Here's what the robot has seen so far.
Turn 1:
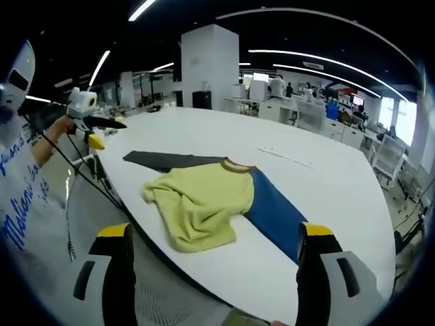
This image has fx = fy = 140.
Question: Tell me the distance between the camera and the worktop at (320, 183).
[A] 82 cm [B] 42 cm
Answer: [B]

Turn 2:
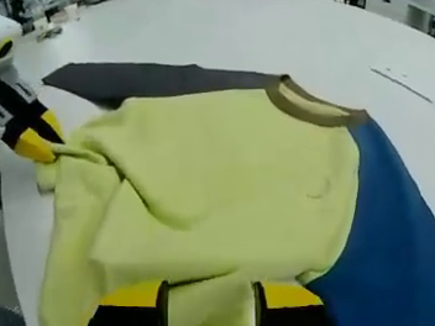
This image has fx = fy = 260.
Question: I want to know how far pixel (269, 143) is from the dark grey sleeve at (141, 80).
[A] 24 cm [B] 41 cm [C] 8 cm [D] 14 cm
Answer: [A]

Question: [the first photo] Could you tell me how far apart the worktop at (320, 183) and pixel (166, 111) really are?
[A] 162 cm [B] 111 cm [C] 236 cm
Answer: [A]

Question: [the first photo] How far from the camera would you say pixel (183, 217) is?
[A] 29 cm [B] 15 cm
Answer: [A]

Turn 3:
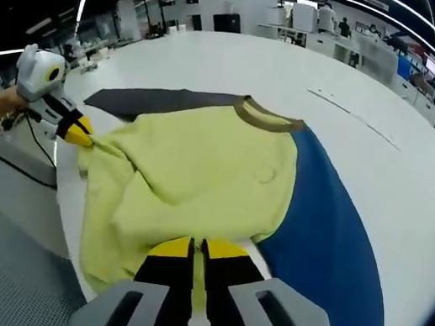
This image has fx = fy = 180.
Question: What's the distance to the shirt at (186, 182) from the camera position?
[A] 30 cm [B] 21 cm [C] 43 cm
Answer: [B]

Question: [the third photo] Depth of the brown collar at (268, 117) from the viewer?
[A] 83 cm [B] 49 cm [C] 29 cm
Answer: [C]

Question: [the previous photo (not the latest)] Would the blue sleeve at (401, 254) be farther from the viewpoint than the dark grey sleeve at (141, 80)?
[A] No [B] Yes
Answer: [A]

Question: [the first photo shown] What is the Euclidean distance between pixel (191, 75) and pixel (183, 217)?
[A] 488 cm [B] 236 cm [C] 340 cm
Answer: [C]

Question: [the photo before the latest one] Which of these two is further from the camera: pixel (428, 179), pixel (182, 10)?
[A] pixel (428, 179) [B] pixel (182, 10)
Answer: [B]

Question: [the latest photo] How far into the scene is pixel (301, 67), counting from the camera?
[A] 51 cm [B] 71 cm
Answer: [A]

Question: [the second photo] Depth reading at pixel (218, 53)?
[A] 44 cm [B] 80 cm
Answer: [A]

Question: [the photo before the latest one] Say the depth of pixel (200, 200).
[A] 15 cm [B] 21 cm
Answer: [B]

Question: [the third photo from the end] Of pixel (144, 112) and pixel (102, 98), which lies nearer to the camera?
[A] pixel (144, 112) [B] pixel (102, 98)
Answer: [A]

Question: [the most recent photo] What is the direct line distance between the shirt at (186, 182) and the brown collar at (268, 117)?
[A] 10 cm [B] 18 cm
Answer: [B]

